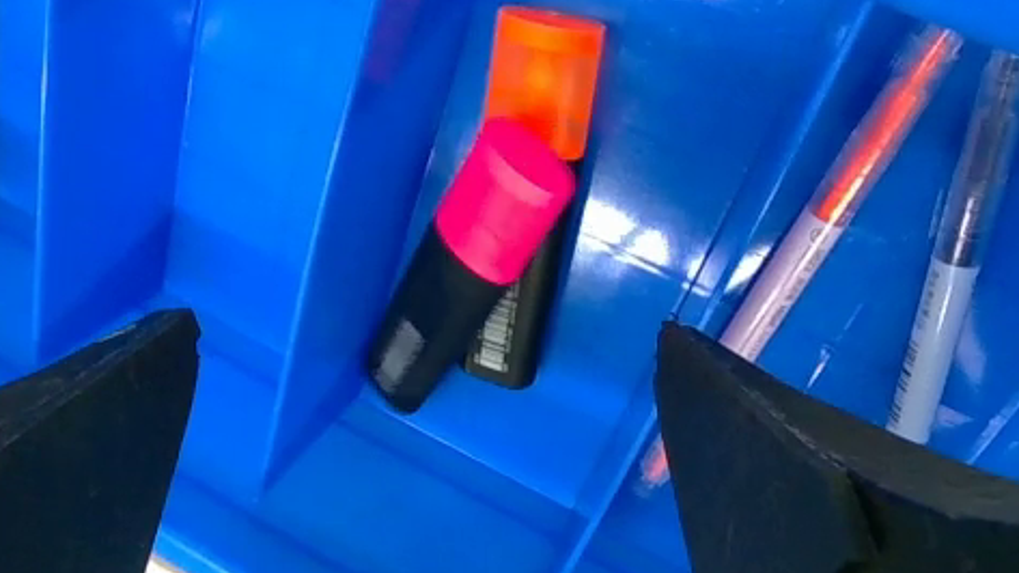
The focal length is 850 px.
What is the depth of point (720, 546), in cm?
11.1
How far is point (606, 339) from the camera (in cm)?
23.7
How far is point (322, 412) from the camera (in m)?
0.252
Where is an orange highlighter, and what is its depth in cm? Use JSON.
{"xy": [548, 52], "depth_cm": 19.8}
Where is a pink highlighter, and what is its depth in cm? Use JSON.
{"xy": [509, 192], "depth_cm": 20.1}
